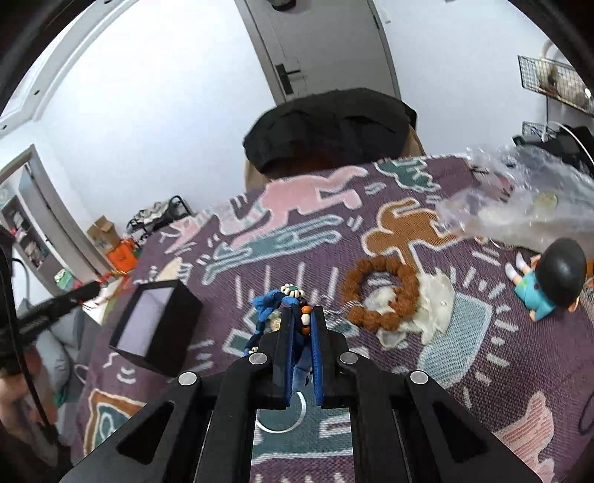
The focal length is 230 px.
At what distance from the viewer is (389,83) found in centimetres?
119.6

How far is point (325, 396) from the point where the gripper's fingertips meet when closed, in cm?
6.9

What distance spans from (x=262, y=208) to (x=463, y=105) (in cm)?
102.5

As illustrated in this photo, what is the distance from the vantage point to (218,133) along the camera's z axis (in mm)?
1439

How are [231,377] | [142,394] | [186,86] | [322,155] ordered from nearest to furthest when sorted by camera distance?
[231,377], [142,394], [322,155], [186,86]

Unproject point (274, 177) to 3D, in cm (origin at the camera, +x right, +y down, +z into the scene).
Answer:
(-7.2, -21.5, 60.4)

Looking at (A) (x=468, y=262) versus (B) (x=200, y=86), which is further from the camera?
(B) (x=200, y=86)

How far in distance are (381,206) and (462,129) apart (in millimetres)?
931

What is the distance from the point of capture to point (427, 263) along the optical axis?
23.9cm

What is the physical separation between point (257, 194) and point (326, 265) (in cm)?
24.5

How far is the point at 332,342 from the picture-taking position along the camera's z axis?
0.288 feet

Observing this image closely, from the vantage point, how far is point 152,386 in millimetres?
218

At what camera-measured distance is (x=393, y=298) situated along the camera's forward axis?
0.690 ft

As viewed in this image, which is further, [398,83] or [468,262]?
[398,83]

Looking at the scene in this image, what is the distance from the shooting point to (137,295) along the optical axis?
28.5cm

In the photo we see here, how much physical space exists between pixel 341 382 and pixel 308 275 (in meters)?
0.219

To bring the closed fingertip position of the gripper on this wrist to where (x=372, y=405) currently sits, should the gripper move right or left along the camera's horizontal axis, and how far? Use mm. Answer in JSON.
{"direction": "right", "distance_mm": 18}

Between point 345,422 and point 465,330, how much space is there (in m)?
0.139

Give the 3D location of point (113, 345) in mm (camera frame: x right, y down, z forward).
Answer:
(-259, 124, 219)

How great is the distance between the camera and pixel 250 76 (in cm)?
117.1

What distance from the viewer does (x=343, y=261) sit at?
0.285m

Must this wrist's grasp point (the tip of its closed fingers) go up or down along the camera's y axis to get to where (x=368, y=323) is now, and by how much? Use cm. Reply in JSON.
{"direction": "down", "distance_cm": 2.6}

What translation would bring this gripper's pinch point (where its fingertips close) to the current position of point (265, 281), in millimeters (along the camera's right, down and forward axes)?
(-48, -3, 171)

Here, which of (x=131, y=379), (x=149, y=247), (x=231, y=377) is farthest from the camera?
(x=149, y=247)

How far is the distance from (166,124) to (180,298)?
1740 millimetres

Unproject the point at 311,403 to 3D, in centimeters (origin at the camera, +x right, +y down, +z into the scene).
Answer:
(0.9, 13.0, 17.2)

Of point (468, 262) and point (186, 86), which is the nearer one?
point (468, 262)
